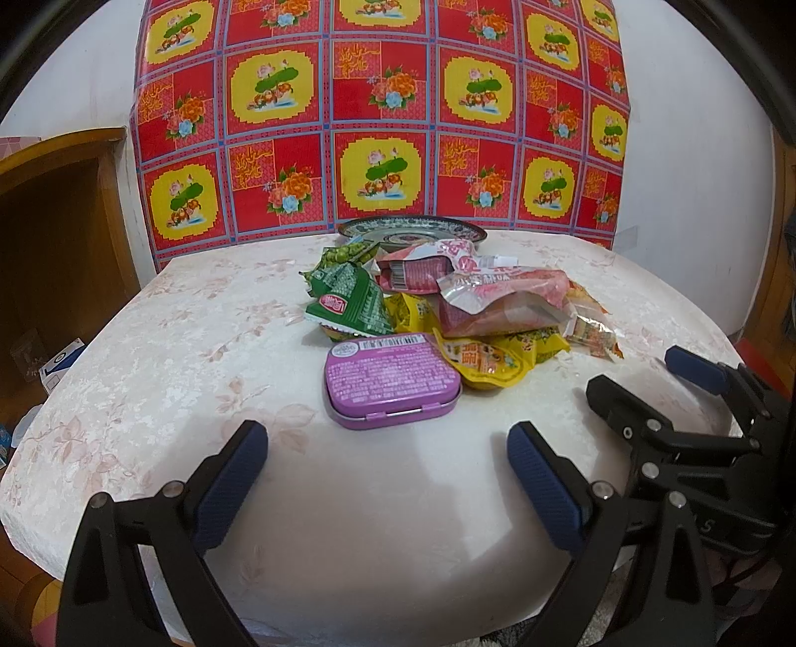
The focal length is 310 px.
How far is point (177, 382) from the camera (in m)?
0.14
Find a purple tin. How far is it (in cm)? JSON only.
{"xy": [388, 380], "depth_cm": 12.4}
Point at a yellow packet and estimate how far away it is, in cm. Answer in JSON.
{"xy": [485, 365], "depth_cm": 13.1}
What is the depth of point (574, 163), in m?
0.40
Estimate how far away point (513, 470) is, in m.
0.10
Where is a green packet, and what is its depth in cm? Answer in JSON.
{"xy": [349, 304], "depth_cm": 16.0}
